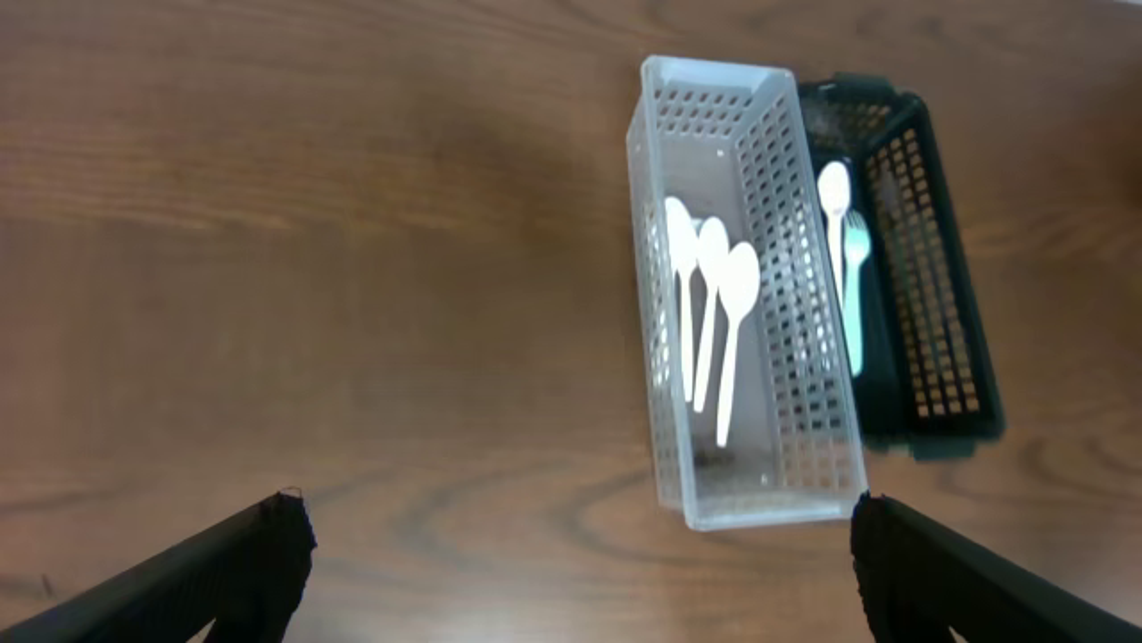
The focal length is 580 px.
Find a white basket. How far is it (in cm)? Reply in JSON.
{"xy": [716, 136], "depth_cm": 52.3}
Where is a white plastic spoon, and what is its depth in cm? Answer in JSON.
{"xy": [739, 284], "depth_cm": 48.4}
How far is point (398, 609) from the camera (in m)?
0.385
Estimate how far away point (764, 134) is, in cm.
48.5
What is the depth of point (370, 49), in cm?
48.9
